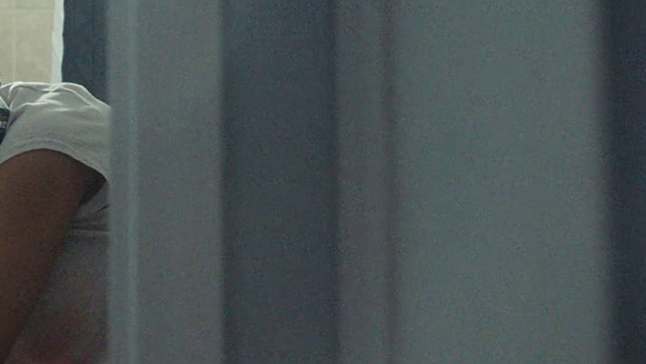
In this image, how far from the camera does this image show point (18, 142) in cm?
91

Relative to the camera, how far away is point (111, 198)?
0.27 metres

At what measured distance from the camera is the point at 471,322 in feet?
0.82

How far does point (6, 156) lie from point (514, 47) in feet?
2.39

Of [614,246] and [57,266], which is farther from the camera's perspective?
[57,266]

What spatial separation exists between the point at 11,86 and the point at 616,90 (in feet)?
3.03

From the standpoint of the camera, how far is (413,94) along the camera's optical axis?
0.26 metres

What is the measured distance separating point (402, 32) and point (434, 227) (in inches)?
1.8

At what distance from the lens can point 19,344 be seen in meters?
1.03

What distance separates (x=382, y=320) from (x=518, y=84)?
61 mm

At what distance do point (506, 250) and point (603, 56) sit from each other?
0.05 meters

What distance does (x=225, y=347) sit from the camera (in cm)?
25

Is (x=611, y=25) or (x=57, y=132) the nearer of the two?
(x=611, y=25)

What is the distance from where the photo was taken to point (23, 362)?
103 centimetres

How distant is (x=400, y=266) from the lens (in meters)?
0.26

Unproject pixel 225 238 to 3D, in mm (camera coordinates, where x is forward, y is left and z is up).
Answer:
(255, 22, -13)

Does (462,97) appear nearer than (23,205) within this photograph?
Yes

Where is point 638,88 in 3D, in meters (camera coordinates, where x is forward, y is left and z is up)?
(0.25, -0.07, 0.02)

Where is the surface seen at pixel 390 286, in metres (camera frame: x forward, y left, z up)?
(0.26, -0.02, -0.02)

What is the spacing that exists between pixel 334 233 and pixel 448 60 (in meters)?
0.05

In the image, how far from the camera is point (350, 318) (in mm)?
259
